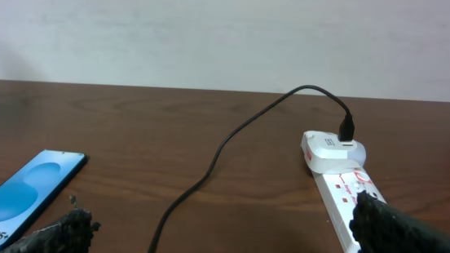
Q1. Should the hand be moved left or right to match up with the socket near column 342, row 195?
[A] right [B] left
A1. A

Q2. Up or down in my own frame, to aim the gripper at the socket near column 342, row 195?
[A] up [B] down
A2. B

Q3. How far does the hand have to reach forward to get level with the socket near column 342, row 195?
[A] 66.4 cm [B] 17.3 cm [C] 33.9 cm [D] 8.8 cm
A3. B

